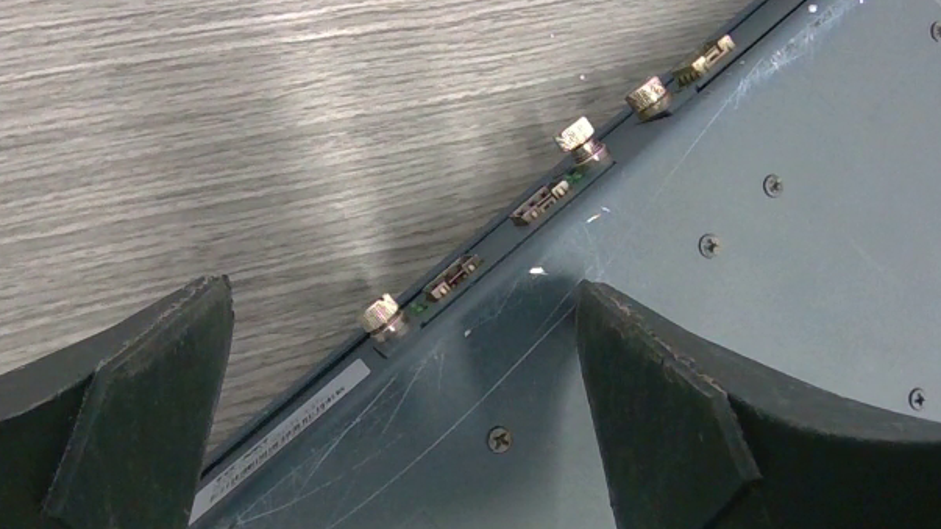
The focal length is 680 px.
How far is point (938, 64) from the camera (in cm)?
18.3
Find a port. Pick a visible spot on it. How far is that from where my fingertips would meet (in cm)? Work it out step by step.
Where the fingertips would meet: pixel (402, 296), depth: about 14.9 cm
Port: pixel (543, 198), depth: about 16.5 cm
Forward = object depth - fingertip depth = 16.5 - 14.9 = 1.6 cm
Right of the fingertips: about 3.4 cm
Down from the fingertips: about -2.2 cm
Straight-line distance = sqrt(forward^2 + right^2 + down^2) = sqrt(1.6^2 + 3.4^2 + (-2.2)^2) = 4.4 cm
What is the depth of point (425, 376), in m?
0.14
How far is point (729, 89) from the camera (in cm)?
16.4
